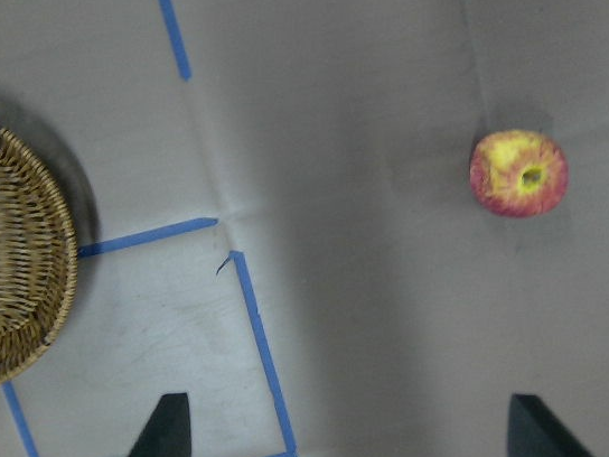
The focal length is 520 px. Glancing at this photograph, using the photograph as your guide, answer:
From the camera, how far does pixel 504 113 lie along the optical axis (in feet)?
1.462

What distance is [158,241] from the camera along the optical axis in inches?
17.90

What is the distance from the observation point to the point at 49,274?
1.461 ft

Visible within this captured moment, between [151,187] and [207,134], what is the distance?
0.066 metres

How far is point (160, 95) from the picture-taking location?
43.2cm

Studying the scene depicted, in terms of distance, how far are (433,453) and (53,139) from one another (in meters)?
0.449

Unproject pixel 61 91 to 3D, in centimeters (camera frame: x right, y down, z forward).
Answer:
(-19.9, -11.2, 42.7)

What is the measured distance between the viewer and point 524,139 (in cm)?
39.4

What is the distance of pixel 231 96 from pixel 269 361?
0.777ft

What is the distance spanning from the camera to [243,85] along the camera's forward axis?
0.433 m

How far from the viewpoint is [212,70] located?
429 millimetres

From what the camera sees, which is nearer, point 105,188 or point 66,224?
point 66,224

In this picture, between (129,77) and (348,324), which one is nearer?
(129,77)

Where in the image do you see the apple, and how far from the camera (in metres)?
[518, 173], 0.394 metres

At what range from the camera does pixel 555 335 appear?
48.8cm

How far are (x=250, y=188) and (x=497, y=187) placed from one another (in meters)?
0.200

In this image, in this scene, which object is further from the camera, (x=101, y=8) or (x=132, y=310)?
(x=132, y=310)

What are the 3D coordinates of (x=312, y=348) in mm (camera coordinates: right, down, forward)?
(8, 111, 479)
